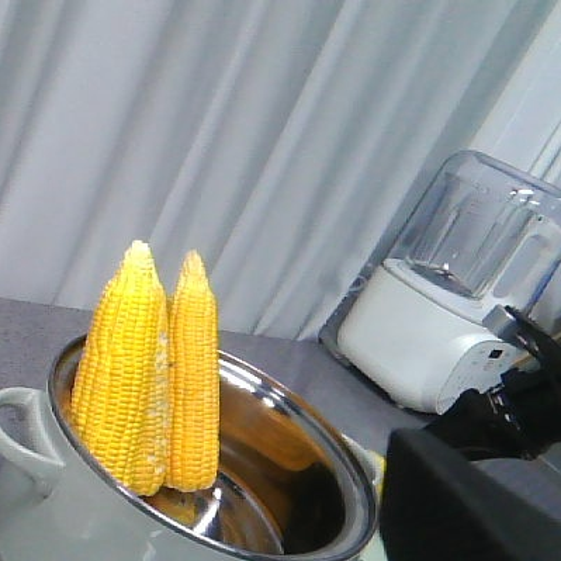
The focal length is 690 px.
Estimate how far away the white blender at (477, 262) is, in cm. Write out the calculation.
Real size ≈ 35.7 cm
Endpoints: (391, 397), (533, 177)
Size in the image = √((533 - 391)² + (397 - 177)²) = 262 px
Distance = focal length · real size / size in the image = 690 · 35.7 / 262 = 94.0 cm
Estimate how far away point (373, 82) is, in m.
0.885
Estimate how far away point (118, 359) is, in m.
0.438
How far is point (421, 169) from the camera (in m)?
1.003
